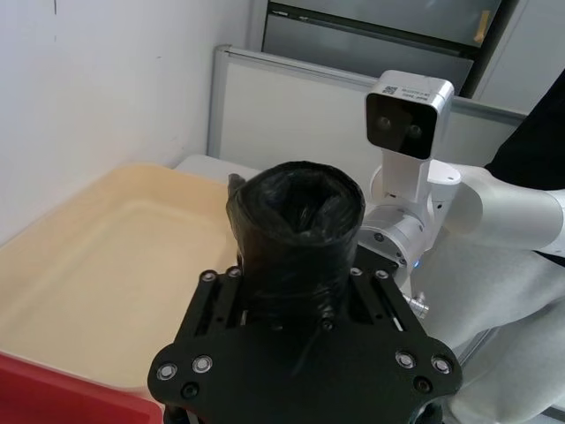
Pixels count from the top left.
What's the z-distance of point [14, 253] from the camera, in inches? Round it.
Around 16 in.
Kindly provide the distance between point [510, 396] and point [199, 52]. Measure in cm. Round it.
I'd say 97 cm.
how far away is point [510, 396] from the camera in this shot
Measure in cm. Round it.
Roughly 77 cm from the viewpoint.
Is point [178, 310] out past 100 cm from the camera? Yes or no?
no
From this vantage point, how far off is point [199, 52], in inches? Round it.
Somewhere near 24 in.
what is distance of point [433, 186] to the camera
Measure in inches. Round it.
About 12 in.
